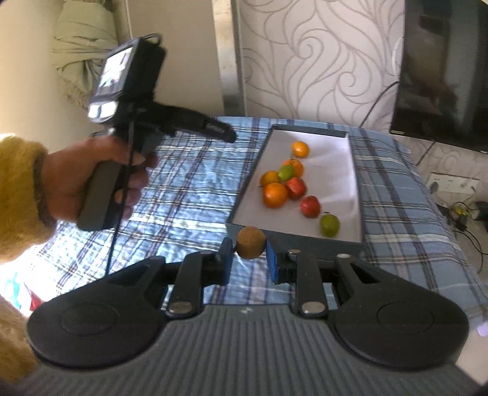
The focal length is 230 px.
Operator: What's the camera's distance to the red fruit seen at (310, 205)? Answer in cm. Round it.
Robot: ~31 cm
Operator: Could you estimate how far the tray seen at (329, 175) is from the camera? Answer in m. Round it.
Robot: ~0.40 m
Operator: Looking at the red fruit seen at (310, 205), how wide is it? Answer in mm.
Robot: ~29 mm
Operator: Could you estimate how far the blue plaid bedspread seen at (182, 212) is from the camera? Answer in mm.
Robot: ~354 mm
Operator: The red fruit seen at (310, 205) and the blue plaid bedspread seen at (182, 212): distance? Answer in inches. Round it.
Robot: ~8 in
